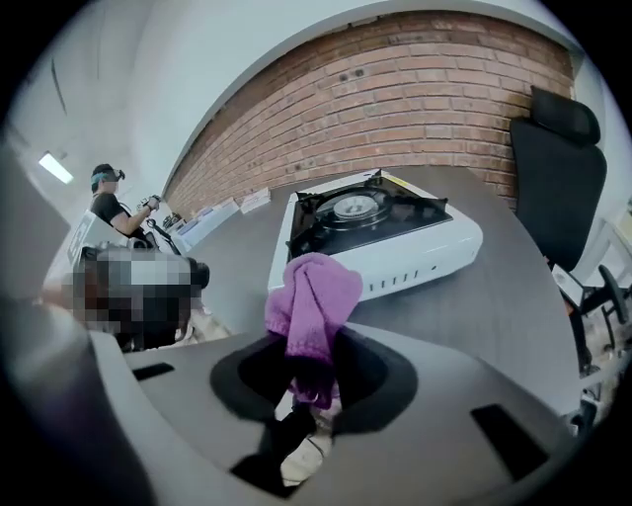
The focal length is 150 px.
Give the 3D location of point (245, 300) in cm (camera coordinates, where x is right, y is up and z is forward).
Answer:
(-13.6, -10.1, 26.8)

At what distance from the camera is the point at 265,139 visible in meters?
0.79

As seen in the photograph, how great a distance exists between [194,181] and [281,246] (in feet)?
6.89

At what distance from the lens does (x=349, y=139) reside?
61.3 centimetres

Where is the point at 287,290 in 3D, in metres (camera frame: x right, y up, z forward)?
(-0.020, -0.030, 0.106)

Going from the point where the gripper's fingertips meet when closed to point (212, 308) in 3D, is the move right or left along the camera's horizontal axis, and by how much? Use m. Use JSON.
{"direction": "left", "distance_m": 0.216}

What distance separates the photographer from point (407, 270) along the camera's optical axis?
14.1cm

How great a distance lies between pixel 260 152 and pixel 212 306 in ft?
3.22

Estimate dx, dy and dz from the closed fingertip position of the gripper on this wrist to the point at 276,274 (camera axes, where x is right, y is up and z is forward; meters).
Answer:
(-0.037, 0.024, 0.065)

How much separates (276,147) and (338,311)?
3.278 ft

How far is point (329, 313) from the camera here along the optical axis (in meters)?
0.09

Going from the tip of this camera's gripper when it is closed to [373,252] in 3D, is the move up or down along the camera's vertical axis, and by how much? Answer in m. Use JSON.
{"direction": "up", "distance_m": 0.050}

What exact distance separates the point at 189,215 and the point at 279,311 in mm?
3370

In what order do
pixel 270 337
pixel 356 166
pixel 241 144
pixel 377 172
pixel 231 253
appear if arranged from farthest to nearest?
pixel 241 144
pixel 356 166
pixel 231 253
pixel 377 172
pixel 270 337

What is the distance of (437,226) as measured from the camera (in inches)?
5.67

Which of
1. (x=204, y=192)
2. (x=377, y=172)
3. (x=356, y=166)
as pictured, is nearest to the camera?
(x=377, y=172)

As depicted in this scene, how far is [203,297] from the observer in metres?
0.32

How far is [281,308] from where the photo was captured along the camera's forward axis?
9.8 centimetres

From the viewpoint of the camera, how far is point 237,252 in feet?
1.42

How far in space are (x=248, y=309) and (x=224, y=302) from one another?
7.9 centimetres

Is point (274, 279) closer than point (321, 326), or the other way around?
point (321, 326)

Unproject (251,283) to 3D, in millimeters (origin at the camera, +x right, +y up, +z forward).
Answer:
(-136, -73, 303)

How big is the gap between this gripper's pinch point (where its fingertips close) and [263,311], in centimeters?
16.2

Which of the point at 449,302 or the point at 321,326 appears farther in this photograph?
the point at 449,302

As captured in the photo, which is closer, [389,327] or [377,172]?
[389,327]

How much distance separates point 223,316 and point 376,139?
0.84 m

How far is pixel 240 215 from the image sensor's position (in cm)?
75.8
